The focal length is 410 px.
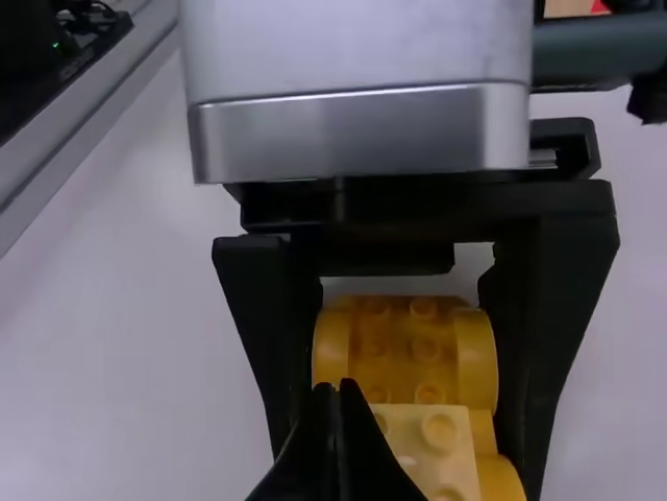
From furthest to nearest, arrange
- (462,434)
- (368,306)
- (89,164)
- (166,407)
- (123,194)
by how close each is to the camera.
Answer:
(89,164), (123,194), (166,407), (368,306), (462,434)

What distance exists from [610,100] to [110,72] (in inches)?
13.89

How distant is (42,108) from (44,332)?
0.163m

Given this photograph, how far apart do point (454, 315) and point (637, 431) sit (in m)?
0.071

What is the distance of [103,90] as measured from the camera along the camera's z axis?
0.308 meters

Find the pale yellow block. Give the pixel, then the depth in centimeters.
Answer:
(433, 444), 9.3 centimeters

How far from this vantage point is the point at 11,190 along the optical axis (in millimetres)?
229

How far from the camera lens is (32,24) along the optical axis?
262mm

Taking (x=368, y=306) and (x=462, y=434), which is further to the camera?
(x=368, y=306)

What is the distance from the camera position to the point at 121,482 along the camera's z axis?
0.133m

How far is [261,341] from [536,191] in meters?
0.075

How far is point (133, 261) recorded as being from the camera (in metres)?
0.201

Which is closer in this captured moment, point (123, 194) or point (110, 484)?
point (110, 484)

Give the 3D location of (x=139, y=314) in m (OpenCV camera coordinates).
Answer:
(-0.086, 0.026, 0.179)

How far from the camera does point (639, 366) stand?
0.136 metres

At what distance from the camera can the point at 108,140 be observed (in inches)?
11.25

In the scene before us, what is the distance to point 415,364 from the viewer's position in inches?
4.32

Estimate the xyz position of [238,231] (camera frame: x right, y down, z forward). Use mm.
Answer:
(-49, -12, 207)
